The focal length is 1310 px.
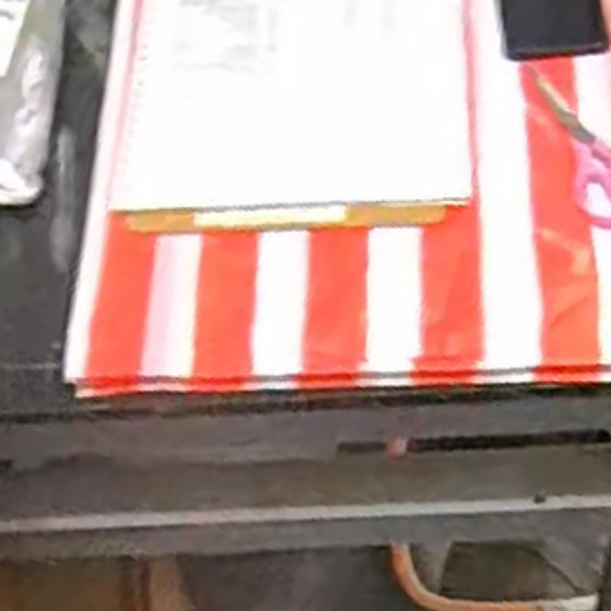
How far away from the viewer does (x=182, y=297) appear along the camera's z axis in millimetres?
835

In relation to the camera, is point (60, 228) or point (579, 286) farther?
point (60, 228)

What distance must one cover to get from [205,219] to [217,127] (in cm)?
8.5

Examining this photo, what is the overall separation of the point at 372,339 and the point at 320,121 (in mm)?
200

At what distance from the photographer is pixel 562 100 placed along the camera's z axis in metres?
0.896

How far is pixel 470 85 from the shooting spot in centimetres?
91.5

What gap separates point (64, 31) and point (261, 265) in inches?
10.53

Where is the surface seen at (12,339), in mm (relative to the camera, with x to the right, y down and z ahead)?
(-193, 23, 872)

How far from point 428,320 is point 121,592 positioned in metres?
0.641

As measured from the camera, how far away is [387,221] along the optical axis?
0.846m

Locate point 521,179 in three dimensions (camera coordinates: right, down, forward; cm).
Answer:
(14.2, -8.3, 86.0)

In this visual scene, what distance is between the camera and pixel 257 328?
0.815 m

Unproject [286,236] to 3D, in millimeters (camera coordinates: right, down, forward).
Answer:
(-12, -45, 856)

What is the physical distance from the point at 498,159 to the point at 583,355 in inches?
6.45

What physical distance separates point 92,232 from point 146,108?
117 mm

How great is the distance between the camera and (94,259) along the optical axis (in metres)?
0.864

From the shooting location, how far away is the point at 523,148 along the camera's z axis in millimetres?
874

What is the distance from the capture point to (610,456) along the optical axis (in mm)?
907

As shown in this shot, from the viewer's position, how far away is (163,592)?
135.8cm
